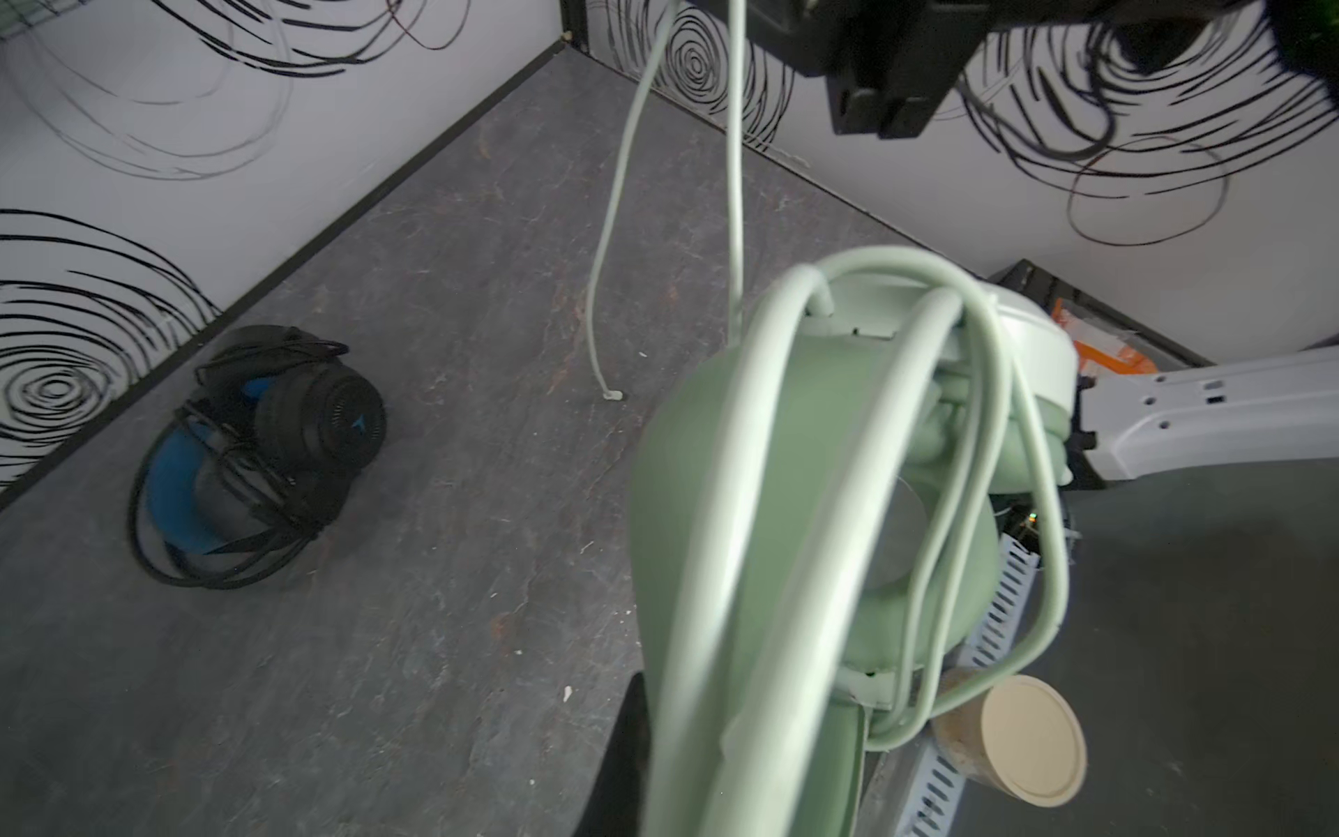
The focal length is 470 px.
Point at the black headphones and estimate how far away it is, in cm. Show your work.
Pixel: (262, 448)
Opposite edges: (173, 417), (338, 513)
Span in pixels = √((338 − 173)² + (513 − 417)²) = 191 px
Real span ≈ 16.6 cm
Depth = focal length × real span / span in pixels = 470 × 16.6 / 191 = 40.8 cm
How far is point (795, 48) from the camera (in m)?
0.155
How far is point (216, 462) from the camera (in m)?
0.401
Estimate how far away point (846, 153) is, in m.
0.635
